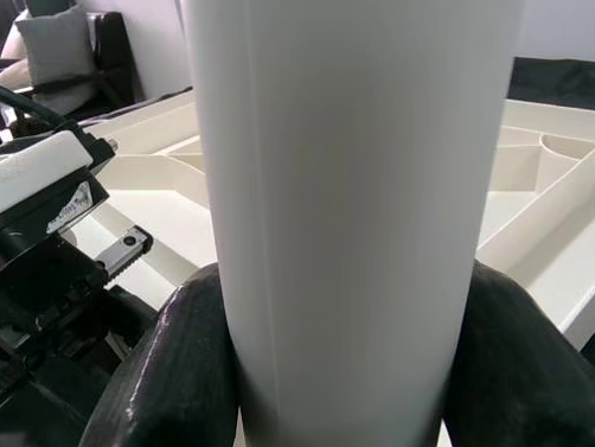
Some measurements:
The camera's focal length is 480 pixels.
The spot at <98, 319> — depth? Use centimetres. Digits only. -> 20.7
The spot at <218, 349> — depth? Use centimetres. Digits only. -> 6.3
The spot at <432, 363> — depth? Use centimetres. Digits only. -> 6.4
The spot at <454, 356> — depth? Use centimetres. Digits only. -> 6.9
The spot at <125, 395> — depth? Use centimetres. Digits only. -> 5.6
